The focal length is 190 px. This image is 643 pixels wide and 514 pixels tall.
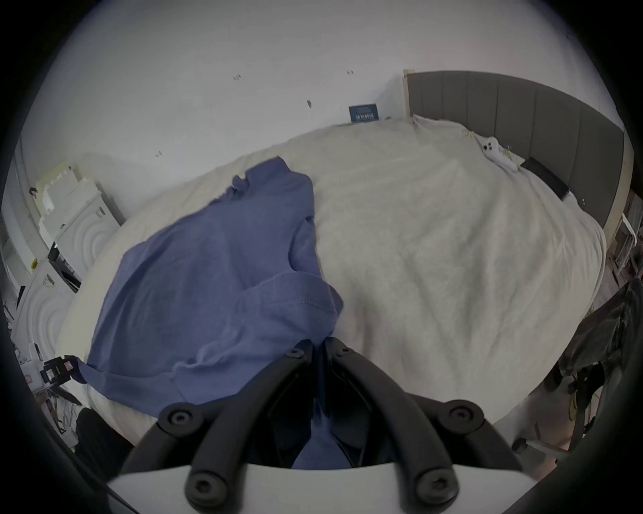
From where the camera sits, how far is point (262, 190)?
40.1 centimetres

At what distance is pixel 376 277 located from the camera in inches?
8.16

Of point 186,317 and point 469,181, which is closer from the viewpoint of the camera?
point 186,317

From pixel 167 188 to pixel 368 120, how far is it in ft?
4.501

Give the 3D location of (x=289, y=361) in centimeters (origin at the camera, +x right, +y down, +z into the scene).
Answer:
(-1.4, 4.6, 7.5)

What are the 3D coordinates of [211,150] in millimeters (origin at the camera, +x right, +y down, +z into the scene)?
(-654, -635, 891)

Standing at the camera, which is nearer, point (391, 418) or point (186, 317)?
point (391, 418)

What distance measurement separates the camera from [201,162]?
0.922 m

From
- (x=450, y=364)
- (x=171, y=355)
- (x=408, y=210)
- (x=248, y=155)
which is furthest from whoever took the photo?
(x=248, y=155)

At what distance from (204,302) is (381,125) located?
95.3 cm

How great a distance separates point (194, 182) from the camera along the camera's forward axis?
796 mm

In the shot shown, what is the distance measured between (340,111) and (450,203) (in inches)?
39.02

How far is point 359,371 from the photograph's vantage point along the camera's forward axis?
0.067 meters

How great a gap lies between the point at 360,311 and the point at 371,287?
0.030 meters

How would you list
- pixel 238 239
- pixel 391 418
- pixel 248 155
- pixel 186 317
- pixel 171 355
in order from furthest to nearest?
1. pixel 248 155
2. pixel 238 239
3. pixel 186 317
4. pixel 171 355
5. pixel 391 418

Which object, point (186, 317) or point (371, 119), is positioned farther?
point (371, 119)

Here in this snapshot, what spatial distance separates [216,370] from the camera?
0.537 feet

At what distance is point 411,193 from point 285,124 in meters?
0.944

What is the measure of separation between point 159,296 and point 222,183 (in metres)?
0.464

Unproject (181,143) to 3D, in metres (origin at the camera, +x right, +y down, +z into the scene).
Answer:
(-0.847, -0.686, 0.806)

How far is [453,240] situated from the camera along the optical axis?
21.6 centimetres

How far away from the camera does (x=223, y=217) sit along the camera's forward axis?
1.154 ft

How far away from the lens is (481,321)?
0.456 feet
